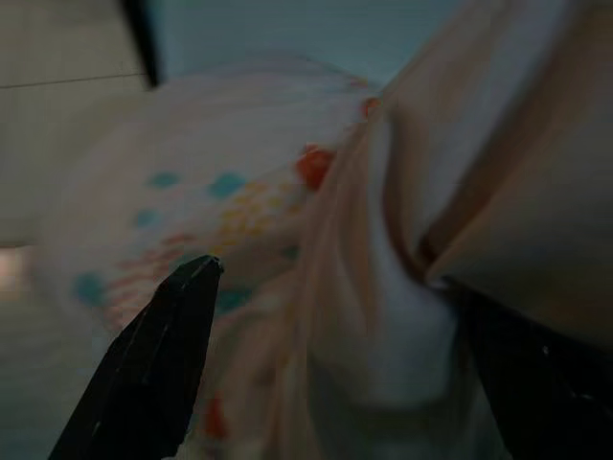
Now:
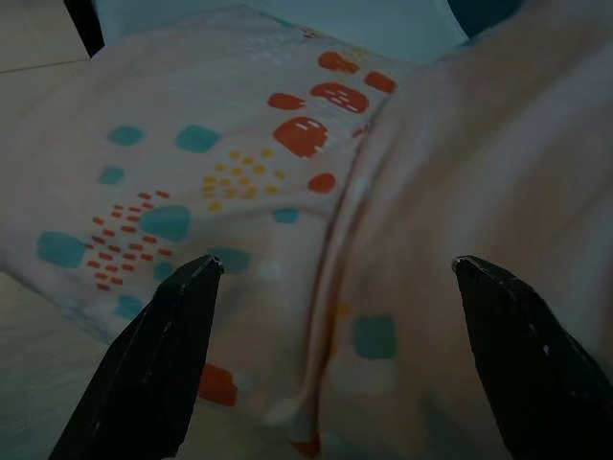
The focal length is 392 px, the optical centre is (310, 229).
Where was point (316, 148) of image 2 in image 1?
moved
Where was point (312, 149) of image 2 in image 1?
moved
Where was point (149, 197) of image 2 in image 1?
moved
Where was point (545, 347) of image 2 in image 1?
on the gripper
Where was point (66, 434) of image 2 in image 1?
on the gripper
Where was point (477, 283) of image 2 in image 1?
on the gripper
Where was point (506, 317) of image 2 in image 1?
on the gripper
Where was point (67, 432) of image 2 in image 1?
on the gripper
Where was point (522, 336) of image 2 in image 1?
on the gripper
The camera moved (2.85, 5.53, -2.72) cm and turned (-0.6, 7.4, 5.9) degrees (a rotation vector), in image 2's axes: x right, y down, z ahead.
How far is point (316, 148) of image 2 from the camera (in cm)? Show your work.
Match in image 1: it moved, so can't triangulate
Estimated depth: about 25.4 cm
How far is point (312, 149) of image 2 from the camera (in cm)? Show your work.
Match in image 1: it moved, so can't triangulate
Estimated depth: about 25.3 cm
